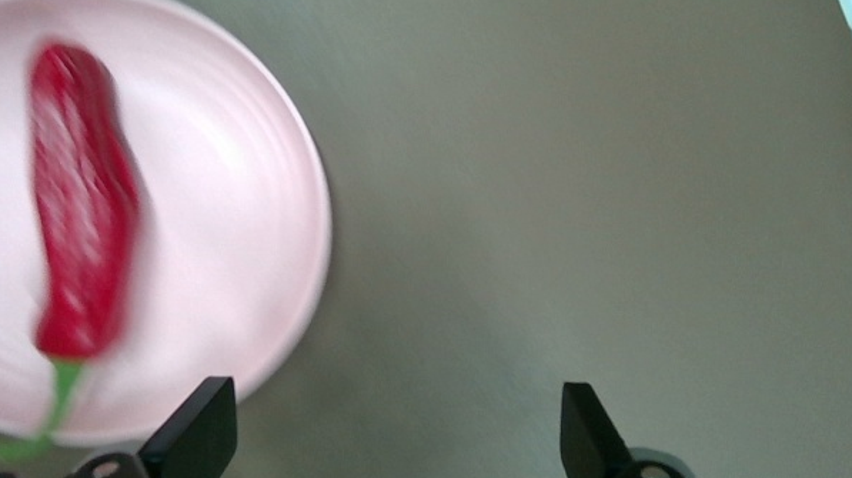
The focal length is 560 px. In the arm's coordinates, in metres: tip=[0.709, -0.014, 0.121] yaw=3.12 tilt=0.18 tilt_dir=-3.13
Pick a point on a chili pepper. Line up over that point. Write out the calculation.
Chili pepper: at (84, 183)
Where the gripper would land: (370, 305)
Gap right in the picture ≈ -0.118 m
Gap up in the picture ≈ 0.068 m
Picture right, in the arm's axes = (cos(yaw), sin(yaw)) = (cos(3.12), sin(3.12)) = (-1.000, 0.022)
Picture up, in the arm's axes = (-sin(yaw), cos(yaw)) = (-0.022, -1.000)
Move = gap right · picture right + gap up · picture up = -0.118 · (-1.000, 0.022) + 0.068 · (-0.022, -1.000) = (0.117, -0.071) m
New position = tip + move = (0.709, -0.014) + (0.117, -0.071) = (0.826, -0.085) m
Distance to move = √(0.117² + (-0.071)²) = 0.137 m
Already lined up (within 0.02 m)? 0.137 ≥ 0.02, so no
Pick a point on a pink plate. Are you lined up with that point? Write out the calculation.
Pink plate: at (234, 248)
Where the gripper would land: (370, 305)
Gap right in the picture ≈ -0.065 m
Gap up in the picture ≈ 0.035 m
Picture right, in the arm's axes = (cos(yaw), sin(yaw)) = (cos(3.12), sin(3.12)) = (-1.000, 0.022)
Picture up, in the arm's axes = (-sin(yaw), cos(yaw)) = (-0.022, -1.000)
Move = gap right · picture right + gap up · picture up = -0.065 · (-1.000, 0.022) + 0.035 · (-0.022, -1.000) = (0.064, -0.036) m
New position = tip + move = (0.709, -0.014) + (0.064, -0.036) = (0.773, -0.050) m
Distance to move = √(0.064² + (-0.036)²) = 0.073 m
Lined up (within 0.02 m)? 0.073 ≥ 0.02, so no
